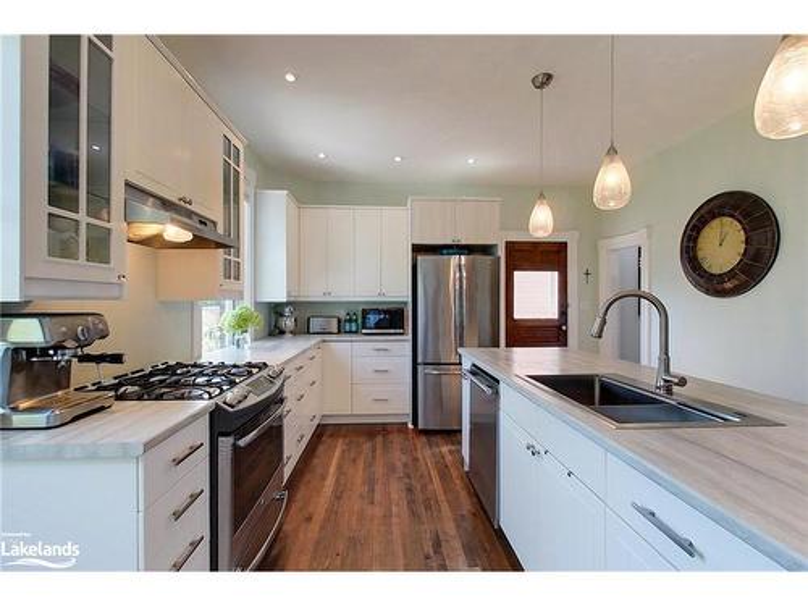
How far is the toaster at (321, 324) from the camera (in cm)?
432.8
